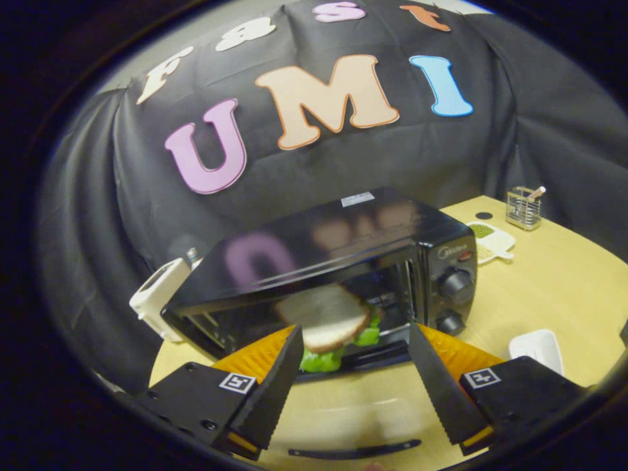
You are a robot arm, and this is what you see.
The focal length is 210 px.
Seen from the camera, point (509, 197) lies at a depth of 377mm.
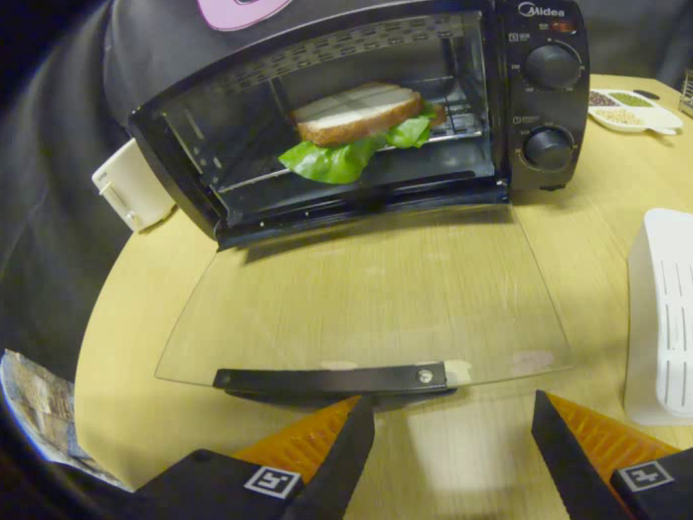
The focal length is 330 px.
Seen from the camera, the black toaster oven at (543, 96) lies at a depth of 157mm.
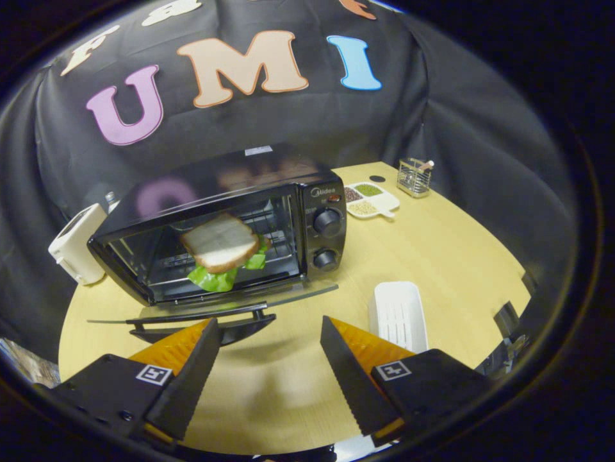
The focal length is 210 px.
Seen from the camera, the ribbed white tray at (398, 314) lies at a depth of 245mm.
